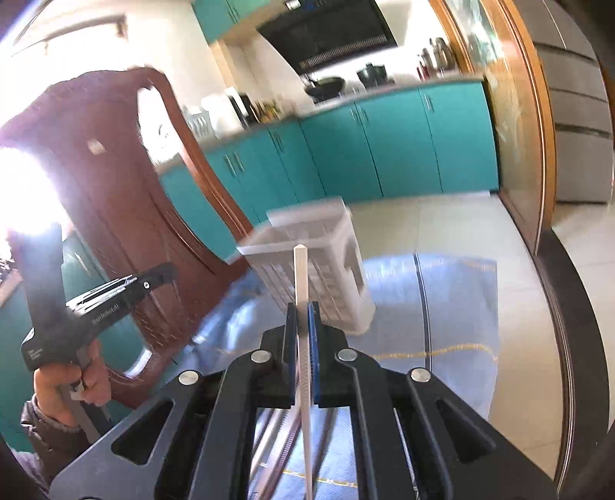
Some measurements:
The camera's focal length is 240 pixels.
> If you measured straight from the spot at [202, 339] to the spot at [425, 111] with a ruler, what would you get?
1.523 m.
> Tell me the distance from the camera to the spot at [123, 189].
0.289 m.
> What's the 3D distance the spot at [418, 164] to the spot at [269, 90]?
1.529 m.
